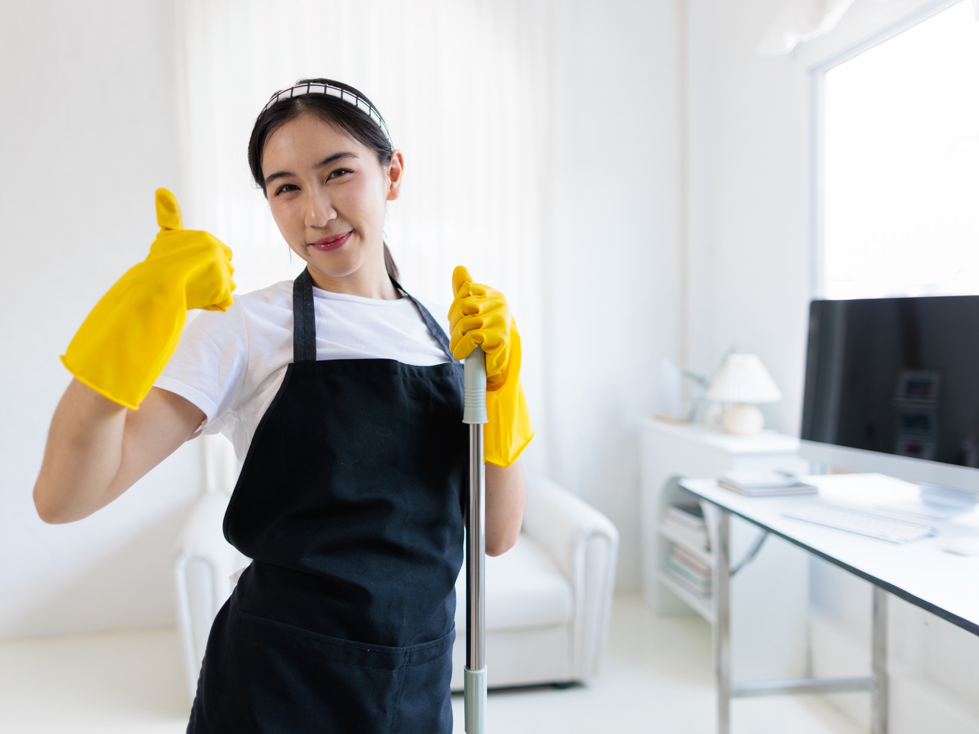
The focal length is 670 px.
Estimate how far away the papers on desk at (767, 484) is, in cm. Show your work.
Edge pixels: (720, 486), (814, 486)
Physical span ≈ 25.6 cm
Apparent span = 814 − 720 = 94 px
Depth = focal length × physical span / apparent span = 670 × 25.6 / 94 = 182.5 cm
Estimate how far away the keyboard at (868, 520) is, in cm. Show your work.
Edge pixels: (793, 508), (926, 537)
Physical span ≈ 30.7 cm
Apparent span = √((926 − 793)² + (537 − 508)²) = 136 px
Depth = focal length × physical span / apparent span = 670 × 30.7 / 136 = 151.2 cm
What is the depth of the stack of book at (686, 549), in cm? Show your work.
Edge pixels: (686, 502), (694, 596)
Physical span ≈ 36.5 cm
Apparent span = √((694 − 686)² + (596 − 502)²) = 94 px
Depth = focal length × physical span / apparent span = 670 × 36.5 / 94 = 260.2 cm
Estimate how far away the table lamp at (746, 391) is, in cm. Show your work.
Edge pixels: (743, 353), (743, 434)
Physical span ≈ 29.1 cm
Apparent span = 434 − 353 = 81 px
Depth = focal length × physical span / apparent span = 670 × 29.1 / 81 = 240.7 cm
